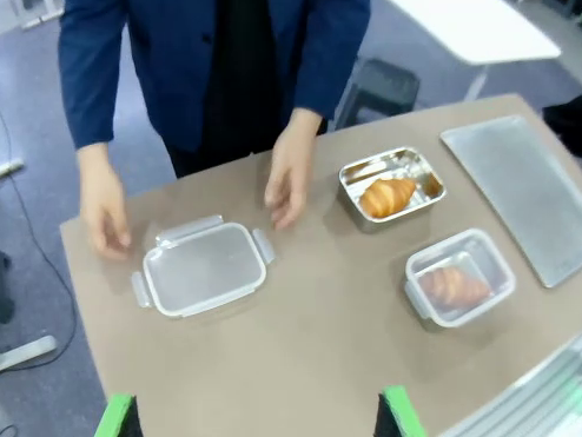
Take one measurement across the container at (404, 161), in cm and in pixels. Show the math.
Actual size ≈ 12.3 cm
Edge pixels: (374, 156), (402, 216)
Apparent size = √((402 - 374)² + (216 - 156)²) = 66 px
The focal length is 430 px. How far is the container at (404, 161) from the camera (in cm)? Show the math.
Depth = focal length · actual size / apparent size = 430 · 12.3 / 66 = 80.1 cm
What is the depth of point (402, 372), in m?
0.64
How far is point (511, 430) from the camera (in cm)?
72.7
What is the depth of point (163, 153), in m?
1.93
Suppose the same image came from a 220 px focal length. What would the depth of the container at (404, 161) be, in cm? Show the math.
Depth = focal length · actual size / apparent size = 220 · 12.3 / 66 = 41.0 cm
